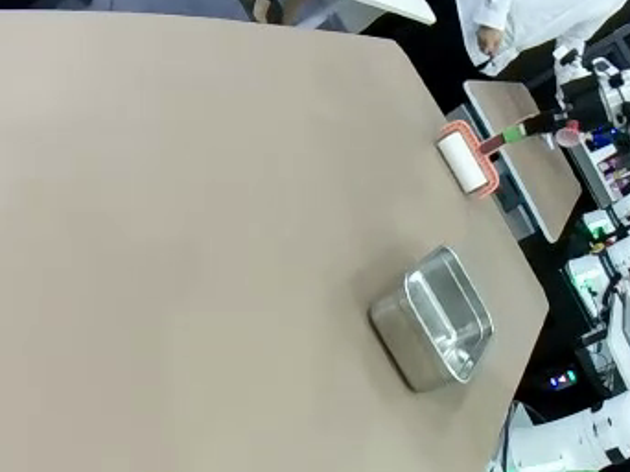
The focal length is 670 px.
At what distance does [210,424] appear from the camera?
0.444 metres

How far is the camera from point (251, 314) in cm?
53.6

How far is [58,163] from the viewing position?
1.477 feet

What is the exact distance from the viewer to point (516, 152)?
229.1cm

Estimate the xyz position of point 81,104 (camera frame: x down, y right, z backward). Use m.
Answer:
(-0.105, -0.181, -0.495)

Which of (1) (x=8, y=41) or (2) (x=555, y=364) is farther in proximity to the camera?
(2) (x=555, y=364)

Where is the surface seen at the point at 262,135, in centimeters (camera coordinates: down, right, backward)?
(-10.4, -5.5, -68.4)

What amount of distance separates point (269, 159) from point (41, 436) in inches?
15.58

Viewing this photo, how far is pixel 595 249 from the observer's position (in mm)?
2378

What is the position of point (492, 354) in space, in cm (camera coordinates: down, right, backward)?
(16.2, 24.5, -89.0)

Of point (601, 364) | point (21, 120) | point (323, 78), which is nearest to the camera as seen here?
point (21, 120)

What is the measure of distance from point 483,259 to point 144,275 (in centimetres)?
70.1

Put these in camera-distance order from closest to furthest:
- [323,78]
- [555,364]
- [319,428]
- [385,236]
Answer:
[319,428] < [385,236] < [323,78] < [555,364]

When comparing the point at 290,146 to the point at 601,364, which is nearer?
the point at 290,146

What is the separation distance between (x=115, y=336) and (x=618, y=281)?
2.106 meters

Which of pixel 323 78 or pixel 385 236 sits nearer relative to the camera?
pixel 385 236

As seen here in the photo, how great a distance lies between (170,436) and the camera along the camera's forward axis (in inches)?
16.19

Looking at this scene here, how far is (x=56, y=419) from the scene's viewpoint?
1.164ft

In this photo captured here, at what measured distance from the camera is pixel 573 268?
2.155m

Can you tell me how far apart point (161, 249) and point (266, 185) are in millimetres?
177

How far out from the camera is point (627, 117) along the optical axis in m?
0.956

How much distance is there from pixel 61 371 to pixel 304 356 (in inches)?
9.38

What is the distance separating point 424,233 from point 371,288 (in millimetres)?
220
